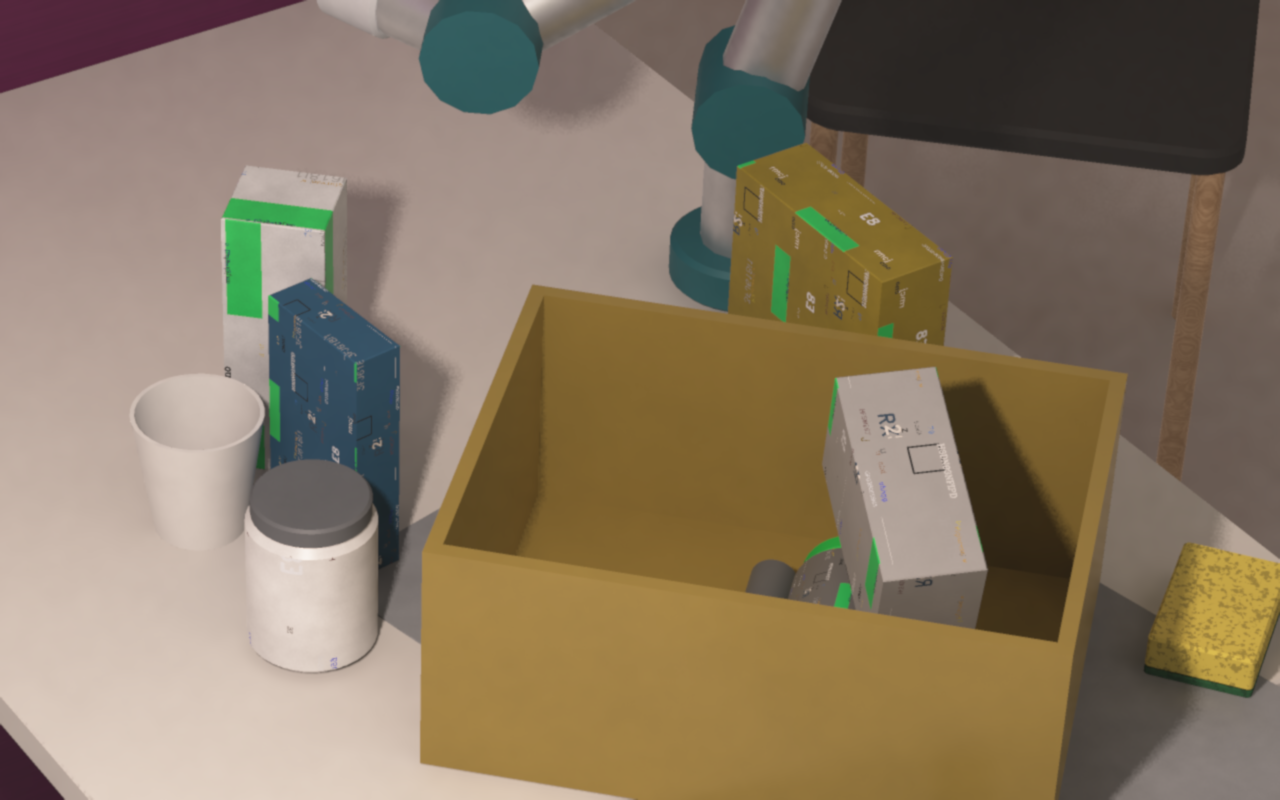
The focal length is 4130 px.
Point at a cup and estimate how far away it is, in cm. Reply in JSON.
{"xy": [198, 456], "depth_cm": 272.9}
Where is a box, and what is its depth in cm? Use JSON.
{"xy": [336, 395], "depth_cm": 270.0}
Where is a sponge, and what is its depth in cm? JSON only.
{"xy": [1215, 620], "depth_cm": 272.0}
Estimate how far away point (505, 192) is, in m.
3.165
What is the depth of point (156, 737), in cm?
263.3
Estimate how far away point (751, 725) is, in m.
2.547
